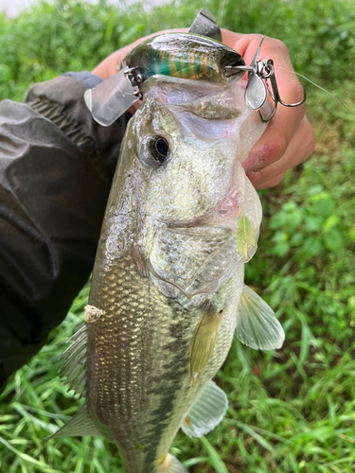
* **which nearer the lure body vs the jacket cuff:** The lure body.
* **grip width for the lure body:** 1.8 cm.
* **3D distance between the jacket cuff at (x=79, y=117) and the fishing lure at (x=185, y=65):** 14.4 cm.
